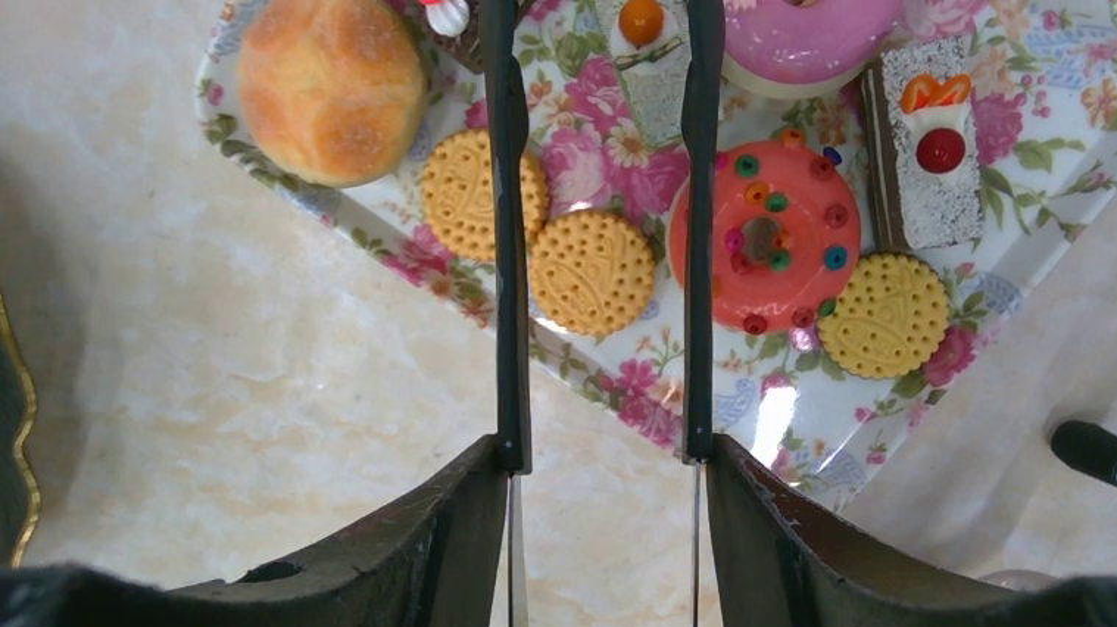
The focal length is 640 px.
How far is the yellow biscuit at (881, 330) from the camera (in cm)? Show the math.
Real size ≈ 4.8 cm
Opposite edges: (853, 373), (924, 265)
Apparent size = √((924 − 853)² + (373 − 265)²) = 129 px
Depth = focal length × real size / apparent size = 640 × 4.8 / 129 = 23.8 cm
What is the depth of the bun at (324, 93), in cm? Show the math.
Real size ≈ 6.2 cm
Opposite edges: (240, 93), (426, 93)
Apparent size = 426 − 240 = 186 px
Depth = focal length × real size / apparent size = 640 × 6.2 / 186 = 21.3 cm
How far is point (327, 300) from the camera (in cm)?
26.5
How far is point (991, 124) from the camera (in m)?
0.228
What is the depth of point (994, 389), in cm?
25.5
